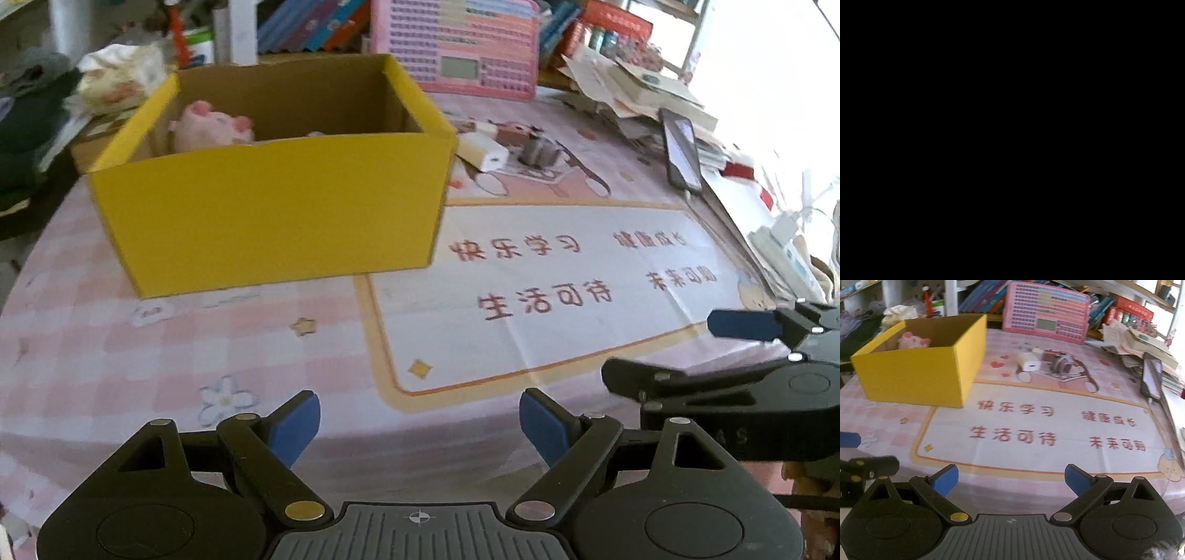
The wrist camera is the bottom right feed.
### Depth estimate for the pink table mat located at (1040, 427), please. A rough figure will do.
296 millimetres

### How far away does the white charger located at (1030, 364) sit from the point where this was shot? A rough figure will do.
405 millimetres

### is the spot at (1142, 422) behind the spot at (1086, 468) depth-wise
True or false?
True

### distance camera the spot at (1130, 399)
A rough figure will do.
393 millimetres

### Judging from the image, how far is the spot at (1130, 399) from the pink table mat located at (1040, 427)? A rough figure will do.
294 millimetres

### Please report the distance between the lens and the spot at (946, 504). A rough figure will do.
64 millimetres

